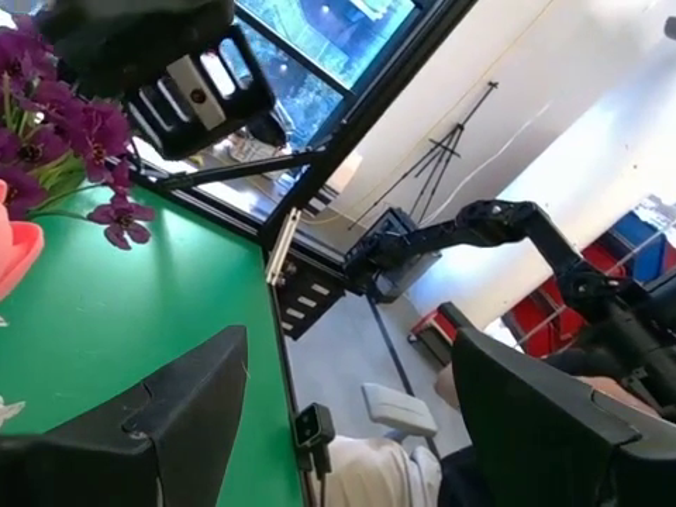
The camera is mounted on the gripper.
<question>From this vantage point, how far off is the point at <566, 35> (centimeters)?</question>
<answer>321.1</answer>
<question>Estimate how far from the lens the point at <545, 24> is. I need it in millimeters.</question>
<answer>3168</answer>
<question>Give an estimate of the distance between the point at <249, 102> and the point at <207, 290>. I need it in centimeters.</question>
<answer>55.3</answer>
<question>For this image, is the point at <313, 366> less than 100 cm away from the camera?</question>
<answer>no</answer>
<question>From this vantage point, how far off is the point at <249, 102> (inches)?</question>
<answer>7.2</answer>
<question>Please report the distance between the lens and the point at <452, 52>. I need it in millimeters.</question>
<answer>3217</answer>
